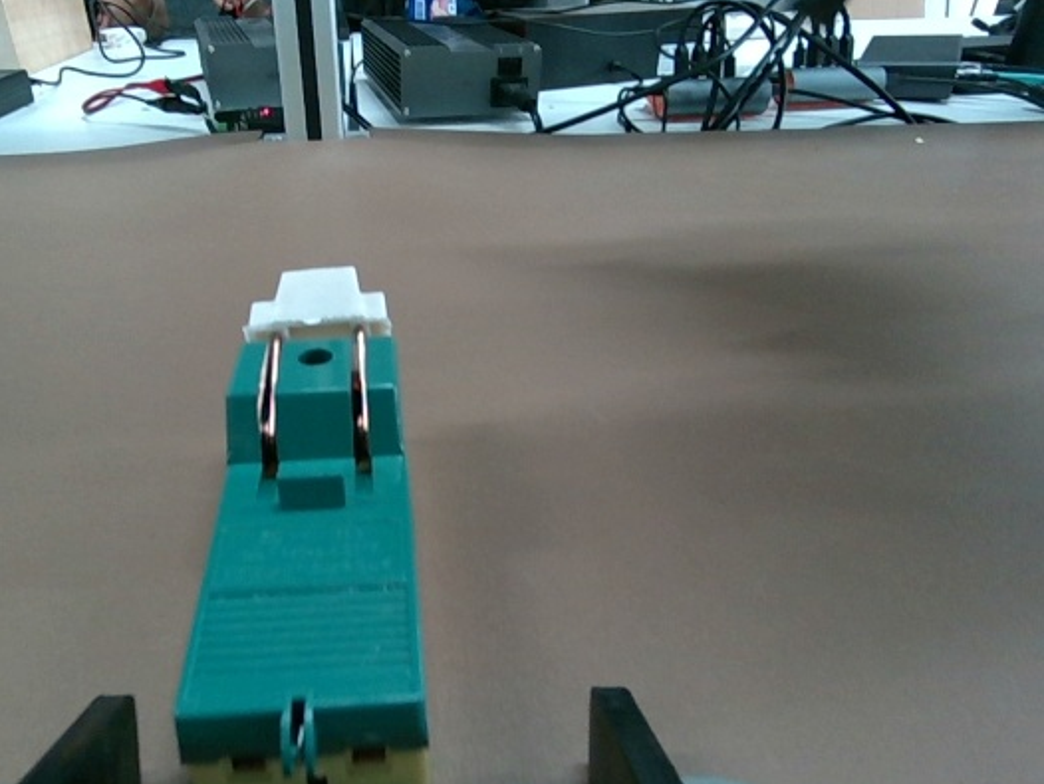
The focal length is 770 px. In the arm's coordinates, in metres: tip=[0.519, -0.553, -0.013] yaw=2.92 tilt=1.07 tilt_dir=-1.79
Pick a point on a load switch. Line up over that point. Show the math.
Load switch: at (308, 566)
Where the gripper would land: (366, 708)
Offset right in the image ≈ -0.010 m
Offset up in the image ≈ 0.006 m
Image right, in the arm's axes = (cos(yaw), sin(yaw)) = (cos(2.92), sin(2.92)) = (-0.976, 0.220)
Image up, in the arm's axes = (-sin(yaw), cos(yaw)) = (-0.220, -0.976)
Move = offset right × image right + offset up × image up = -0.010 × (-0.976, 0.220) + 0.006 × (-0.220, -0.976) = (0.008, -0.008) m
Target = tip + move = (0.519, -0.553) + (0.008, -0.008) = (0.527, -0.561) m
Length of the move = √(0.008² + (-0.008)²) = 0.011 m
Lined up to begin with (within 0.02 m)? 0.011 < 0.02, so yes
